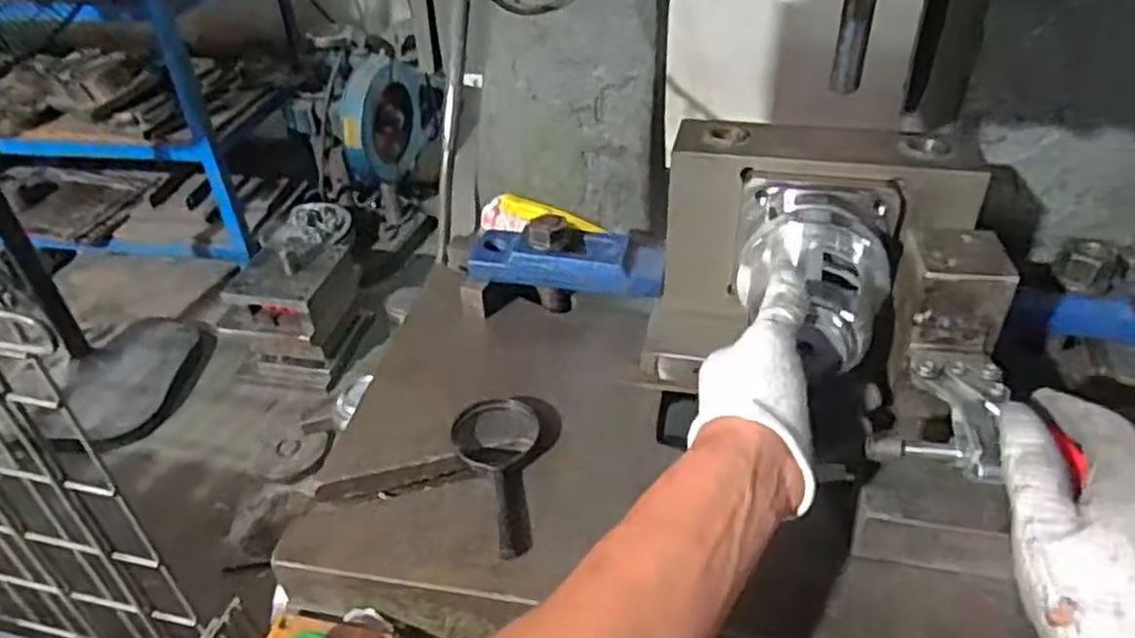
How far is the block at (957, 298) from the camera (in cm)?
43.8
